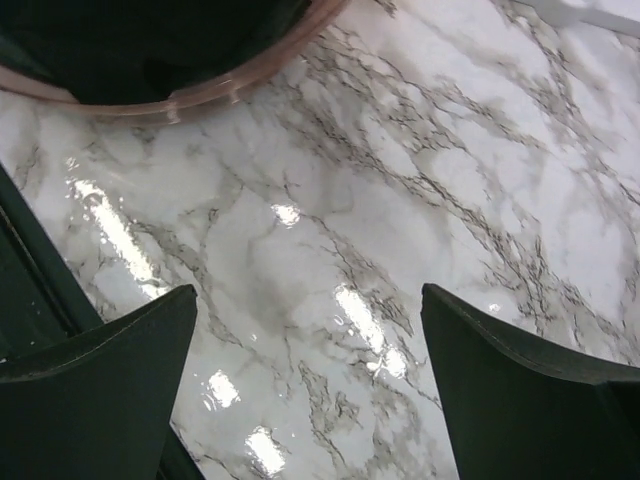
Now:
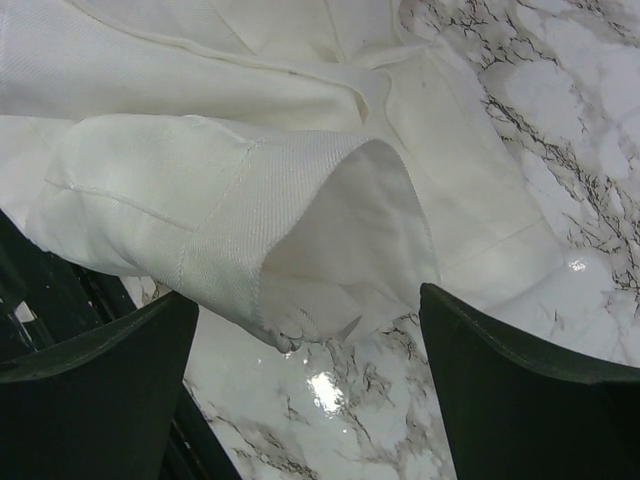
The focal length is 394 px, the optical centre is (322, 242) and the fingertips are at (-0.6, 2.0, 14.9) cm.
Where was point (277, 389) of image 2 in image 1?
[261, 422]
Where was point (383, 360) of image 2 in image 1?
[351, 388]
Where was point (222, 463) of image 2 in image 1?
out of view
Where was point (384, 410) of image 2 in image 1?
[354, 432]
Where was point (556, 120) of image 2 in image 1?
[469, 191]
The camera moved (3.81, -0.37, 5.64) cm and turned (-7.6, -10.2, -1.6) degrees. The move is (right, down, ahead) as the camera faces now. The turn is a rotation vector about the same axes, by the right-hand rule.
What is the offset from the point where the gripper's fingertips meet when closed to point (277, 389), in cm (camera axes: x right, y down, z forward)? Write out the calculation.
Same point in image 1: (261, 422)
Lens distortion: small
With the camera's turn undone = (261, 422) rotated by (7.6, 10.2, 1.6) degrees = (329, 360)
Parallax in x = 329 - 277 = 52 px
Pixels from centre = 329 - 322 = 7 px
Depth = (focal length · move right - pixels from centre · move ahead) / parallax = (394 · 3.81 - 7 · 5.64) / 52 = (1501.14 - 39.48) / 52 = 1461.66 / 52 = 28.1 cm
Right of the camera = (x - centre x) · depth / focal length = (277 - 322) · 28.1 / 394 = -3.2 cm
Down from the camera = (y - centre y) · depth / focal length = (389 - 242) · 28.1 / 394 = 10.5 cm
Offset = (right, down, depth) - fingertips = (-3.2, 10.5, 28.1) - (-0.6, 2.0, 14.9) = (-2.6, 8.5, 13.2) cm
Is that point where the fingertips would close? no
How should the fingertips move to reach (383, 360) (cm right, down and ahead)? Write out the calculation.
Same point in image 1: (351, 388)
Lens distortion: small
With the camera's turn undone = (351, 388) rotated by (7.6, 10.2, 1.6) degrees = (417, 336)
Parallax in x = 417 - 383 = 34 px
Pixels from centre = 417 - 322 = 95 px
Depth = (focal length · move right - pixels from centre · move ahead) / parallax = (394 · 3.81 - 95 · 5.64) / 34 = (1501.14 - 535.8) / 34 = 965.34 / 34 = 28.4 cm
Right of the camera = (x - centre x) · depth / focal length = (383 - 322) · 28.4 / 394 = 4.4 cm
Down from the camera = (y - centre y) · depth / focal length = (360 - 242) · 28.4 / 394 = 8.5 cm
Offset = (right, down, depth) - fingertips = (4.4, 8.5, 28.4) - (-0.6, 2.0, 14.9) = (5.0, 6.5, 13.5) cm
Is that point where the fingertips would close? no
